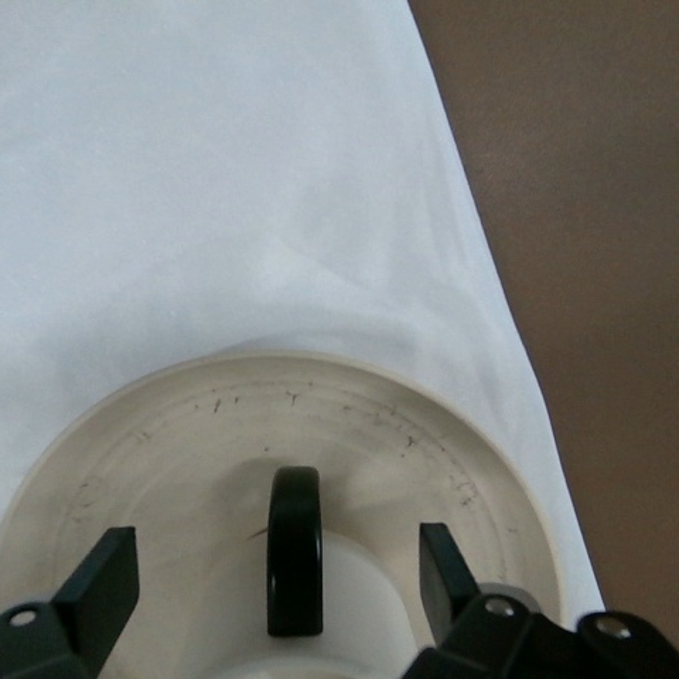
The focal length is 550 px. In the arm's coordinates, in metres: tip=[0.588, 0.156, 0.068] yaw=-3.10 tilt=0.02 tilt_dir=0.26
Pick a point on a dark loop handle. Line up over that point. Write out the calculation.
Dark loop handle: at (293, 553)
Spot straight below the gripper: (279, 536)
Gap right in the image ≈ 0.004 m
Gap up in the image ≈ -0.004 m
Image right, in the arm's axes = (cos(yaw), sin(yaw)) = (cos(-3.10), sin(-3.10)) = (-0.999, -0.042)
Image up, in the arm's axes = (-sin(yaw), cos(yaw)) = (0.042, -0.999)
Move = gap right * image right + gap up * image up = 0.004 * (-0.999, -0.042) + (-0.004) * (0.042, -0.999) = (-0.004, 0.004) m
Goal = tip + move = (0.588, 0.156) + (-0.004, 0.004) = (0.584, 0.160) m
Length of the move = sqrt((-0.004)^2 + 0.004^2) = 0.006 m
Already lined up (within 0.02 m)? 0.006 < 0.02, so yes
